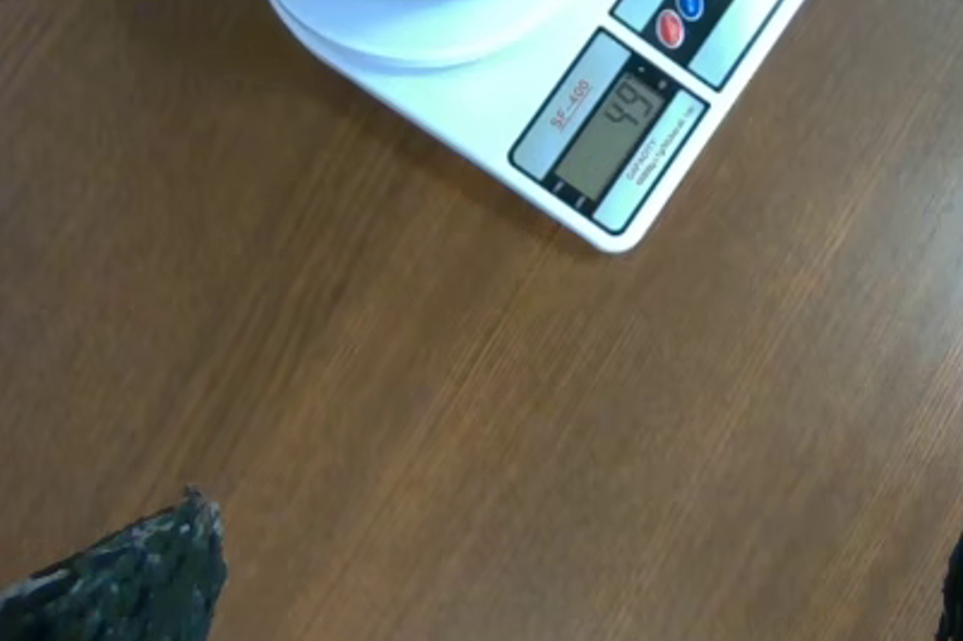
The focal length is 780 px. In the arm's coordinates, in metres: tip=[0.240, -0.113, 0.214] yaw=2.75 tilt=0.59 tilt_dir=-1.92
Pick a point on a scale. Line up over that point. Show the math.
Scale: pixel (572, 63)
Going straight down, the gripper lands at: (609, 440)
Error right in the image ≈ -0.016 m
Error up in the image ≈ 0.150 m
Image right, in the arm's axes = (cos(yaw), sin(yaw)) = (cos(2.75), sin(2.75)) = (-0.924, 0.382)
Image up, in the arm's axes = (-sin(yaw), cos(yaw)) = (-0.382, -0.924)
Move = error right × image right + error up × image up = -0.016 × (-0.924, 0.382) + 0.150 × (-0.382, -0.924) = (-0.043, -0.145) m
New position = tip + move = (0.240, -0.113) + (-0.043, -0.145) = (0.197, -0.258) m
Length of the move = √((-0.043)² + (-0.145)²) = 0.151 m
Already lined up (within 0.02 m)? 0.151 ≥ 0.02, so no
